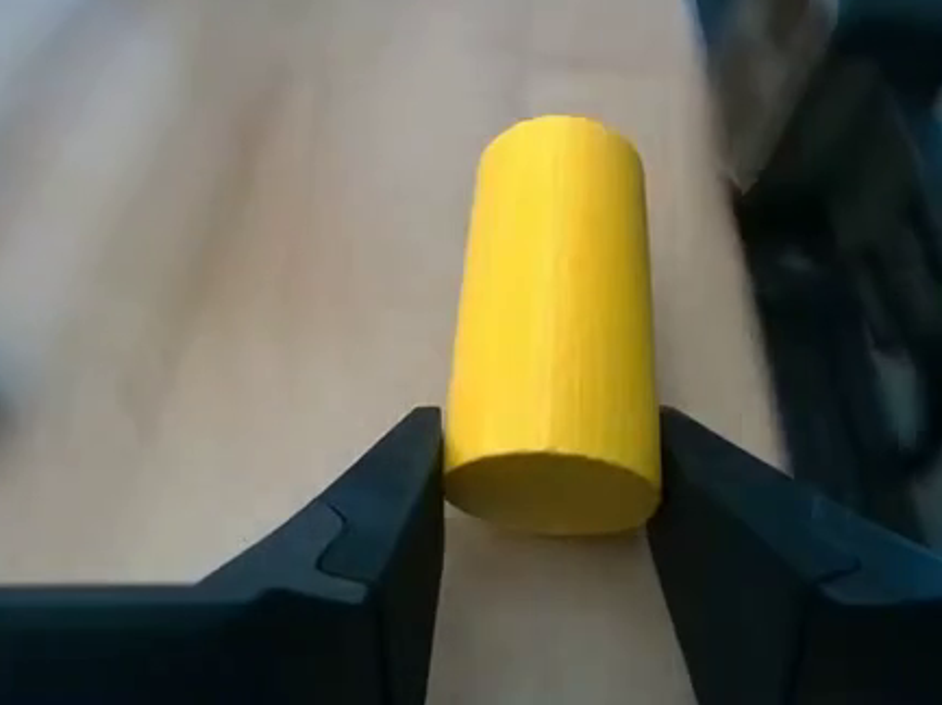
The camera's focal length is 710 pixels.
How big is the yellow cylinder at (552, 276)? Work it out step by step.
Physical span: about 6.3 cm
Opposite edges: (552, 116), (552, 534)
Span in the image = 534 - 116 = 418 px
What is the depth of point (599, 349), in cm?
8.8
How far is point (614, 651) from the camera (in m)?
0.104
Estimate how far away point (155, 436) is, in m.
0.126
